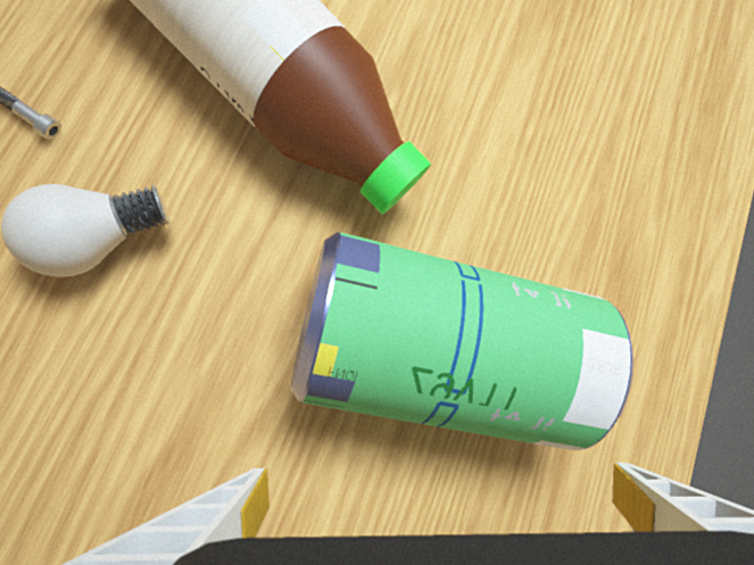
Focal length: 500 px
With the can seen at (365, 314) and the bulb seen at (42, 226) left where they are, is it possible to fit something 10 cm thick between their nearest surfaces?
No.
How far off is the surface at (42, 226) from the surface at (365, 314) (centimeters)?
Approximately 12 cm.
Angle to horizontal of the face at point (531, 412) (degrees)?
Approximately 40°.
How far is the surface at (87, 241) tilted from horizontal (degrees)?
Approximately 54°.
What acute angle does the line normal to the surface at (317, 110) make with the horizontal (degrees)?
Approximately 49°.
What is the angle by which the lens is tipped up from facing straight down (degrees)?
Approximately 16°.
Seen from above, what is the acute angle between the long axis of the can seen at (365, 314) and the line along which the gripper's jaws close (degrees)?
Approximately 11°.
